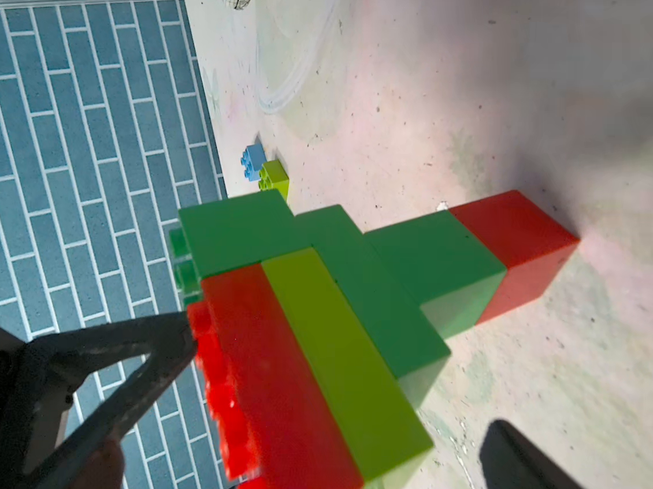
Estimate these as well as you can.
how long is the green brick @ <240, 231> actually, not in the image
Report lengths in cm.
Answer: 4 centimetres
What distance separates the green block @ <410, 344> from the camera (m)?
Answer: 0.11 metres
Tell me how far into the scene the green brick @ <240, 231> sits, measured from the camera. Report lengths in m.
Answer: 0.13 metres
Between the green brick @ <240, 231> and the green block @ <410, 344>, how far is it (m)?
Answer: 0.06 metres
